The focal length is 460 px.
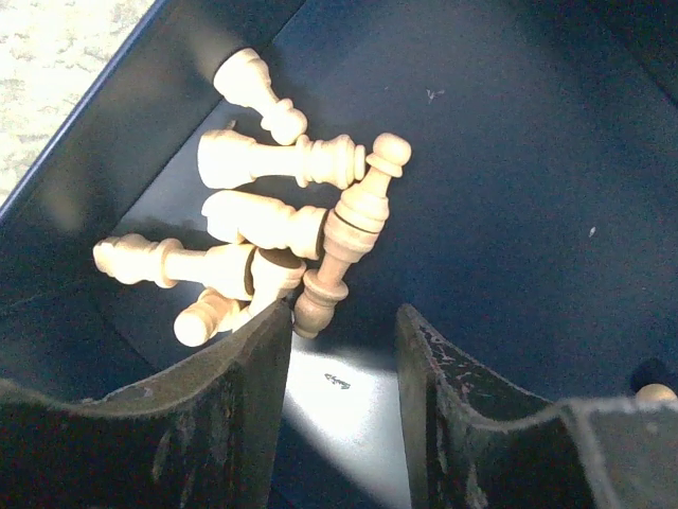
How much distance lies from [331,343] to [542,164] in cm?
8.9

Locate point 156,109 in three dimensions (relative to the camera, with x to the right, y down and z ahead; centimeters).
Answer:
(-4.7, -3.7, 12.0)

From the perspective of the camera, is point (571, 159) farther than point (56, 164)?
Yes

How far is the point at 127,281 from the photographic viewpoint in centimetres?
15.4

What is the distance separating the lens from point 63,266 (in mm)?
150

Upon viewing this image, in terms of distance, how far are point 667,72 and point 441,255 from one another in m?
0.077

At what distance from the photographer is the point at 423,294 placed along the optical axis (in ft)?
0.486

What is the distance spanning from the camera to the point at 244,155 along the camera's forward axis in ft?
0.445

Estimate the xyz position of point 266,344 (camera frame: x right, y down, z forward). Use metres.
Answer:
(-0.017, 0.022, 0.111)

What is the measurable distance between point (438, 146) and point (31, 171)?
0.342 feet

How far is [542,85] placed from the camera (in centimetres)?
12.9

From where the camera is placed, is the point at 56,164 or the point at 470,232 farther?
the point at 470,232

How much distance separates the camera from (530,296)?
14.2 centimetres

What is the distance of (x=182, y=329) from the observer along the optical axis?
13.7 cm

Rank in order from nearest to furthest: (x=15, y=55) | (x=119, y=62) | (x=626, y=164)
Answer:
(x=119, y=62), (x=626, y=164), (x=15, y=55)

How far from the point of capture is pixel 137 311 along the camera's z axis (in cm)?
17.0

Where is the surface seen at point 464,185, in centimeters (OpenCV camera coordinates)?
(3.9, -2.1, 13.9)

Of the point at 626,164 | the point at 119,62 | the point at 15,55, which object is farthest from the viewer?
the point at 15,55

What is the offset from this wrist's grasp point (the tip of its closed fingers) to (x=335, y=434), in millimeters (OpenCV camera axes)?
(-2, 46, 15)

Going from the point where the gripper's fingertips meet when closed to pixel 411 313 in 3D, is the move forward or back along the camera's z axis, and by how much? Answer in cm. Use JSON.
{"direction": "back", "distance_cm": 2.0}

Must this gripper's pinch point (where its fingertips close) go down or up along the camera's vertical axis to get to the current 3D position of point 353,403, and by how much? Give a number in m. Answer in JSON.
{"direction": "down", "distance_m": 0.034}

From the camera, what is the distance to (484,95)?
0.133m

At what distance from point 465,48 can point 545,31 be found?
22 millimetres

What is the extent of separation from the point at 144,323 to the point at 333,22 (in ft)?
0.400

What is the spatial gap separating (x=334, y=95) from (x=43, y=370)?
11.9 centimetres

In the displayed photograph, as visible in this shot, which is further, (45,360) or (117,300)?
(117,300)

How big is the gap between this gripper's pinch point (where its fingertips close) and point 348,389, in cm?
3.1
